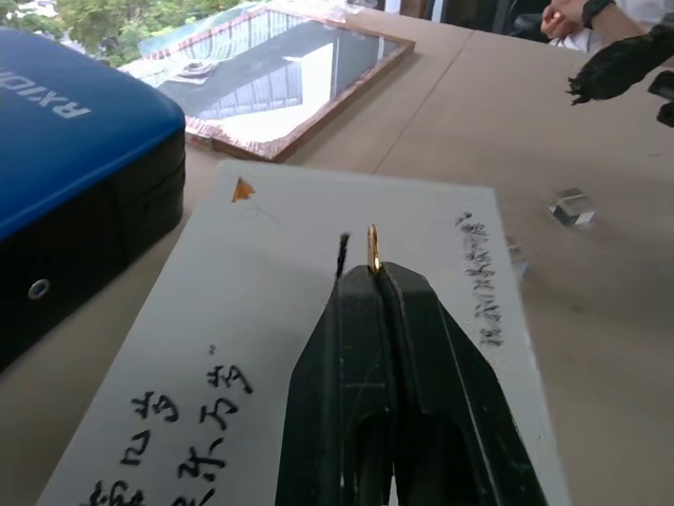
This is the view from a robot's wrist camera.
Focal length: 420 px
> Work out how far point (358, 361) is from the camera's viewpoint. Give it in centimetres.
6.2 cm
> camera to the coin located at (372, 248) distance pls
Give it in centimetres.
11.7 cm
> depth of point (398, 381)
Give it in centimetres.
6.2 cm
